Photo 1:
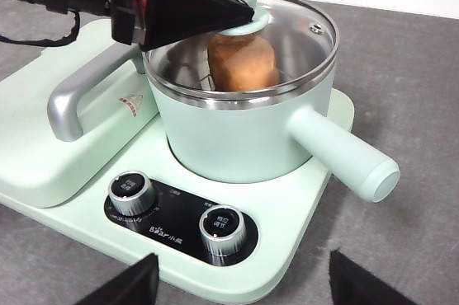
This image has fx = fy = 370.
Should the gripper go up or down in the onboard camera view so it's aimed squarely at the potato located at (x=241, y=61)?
up

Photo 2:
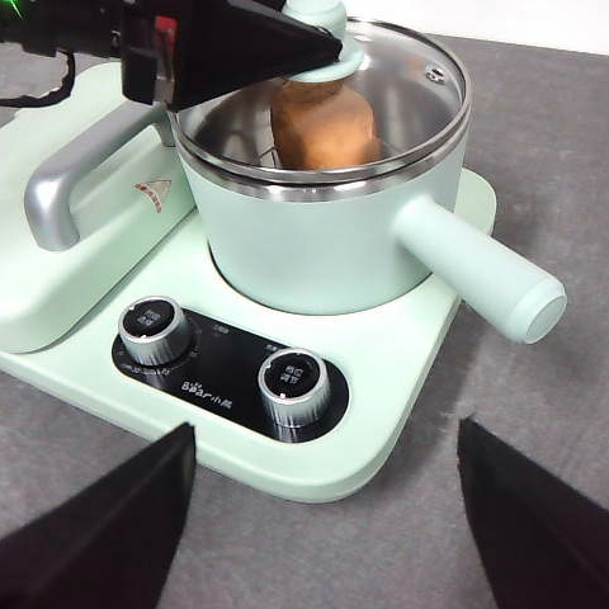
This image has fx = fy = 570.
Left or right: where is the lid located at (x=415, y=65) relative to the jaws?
right

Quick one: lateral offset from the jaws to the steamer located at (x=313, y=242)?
left: 0.2 inches

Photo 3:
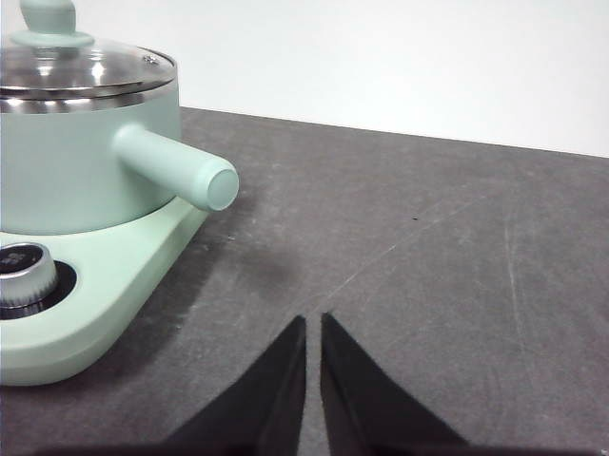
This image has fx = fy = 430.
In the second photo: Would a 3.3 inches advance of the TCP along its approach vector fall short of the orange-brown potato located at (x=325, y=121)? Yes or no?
yes

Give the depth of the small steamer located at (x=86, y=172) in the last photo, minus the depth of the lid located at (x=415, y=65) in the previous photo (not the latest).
-2.4 inches

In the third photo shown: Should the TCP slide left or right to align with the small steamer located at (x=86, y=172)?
left

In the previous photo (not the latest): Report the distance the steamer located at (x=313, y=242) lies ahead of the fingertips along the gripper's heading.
about 6.6 inches

